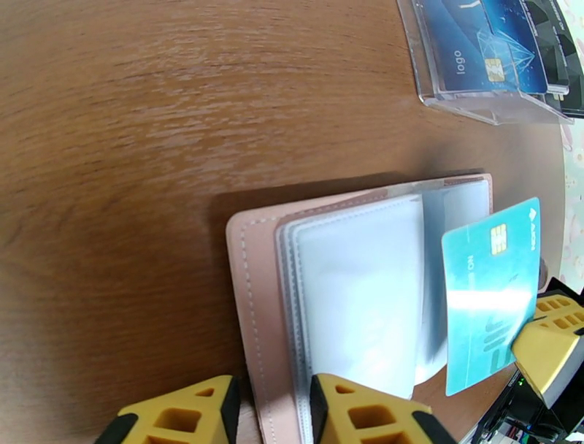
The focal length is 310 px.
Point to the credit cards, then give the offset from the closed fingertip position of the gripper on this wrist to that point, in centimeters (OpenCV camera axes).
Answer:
(481, 50), offset (8.4, -12.4, -0.1)

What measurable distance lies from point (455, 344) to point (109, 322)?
128 millimetres

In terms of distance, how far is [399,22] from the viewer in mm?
103

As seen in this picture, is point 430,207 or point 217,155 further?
point 430,207

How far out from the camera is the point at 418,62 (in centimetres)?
10.8

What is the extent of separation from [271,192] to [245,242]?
0.016 metres

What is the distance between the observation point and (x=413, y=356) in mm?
118

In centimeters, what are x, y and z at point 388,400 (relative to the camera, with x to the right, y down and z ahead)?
(2.8, 4.4, 6.6)

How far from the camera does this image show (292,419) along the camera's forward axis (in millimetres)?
96

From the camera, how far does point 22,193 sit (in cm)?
5.6

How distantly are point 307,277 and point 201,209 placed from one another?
0.036 m

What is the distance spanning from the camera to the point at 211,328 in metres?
0.084

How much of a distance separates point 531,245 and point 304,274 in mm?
102

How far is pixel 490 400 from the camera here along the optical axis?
23.7cm

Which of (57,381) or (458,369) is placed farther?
(458,369)

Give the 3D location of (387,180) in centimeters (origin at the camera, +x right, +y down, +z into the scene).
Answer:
(4.0, -1.8, 10.6)

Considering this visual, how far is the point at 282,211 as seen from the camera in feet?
0.278

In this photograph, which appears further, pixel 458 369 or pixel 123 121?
pixel 458 369
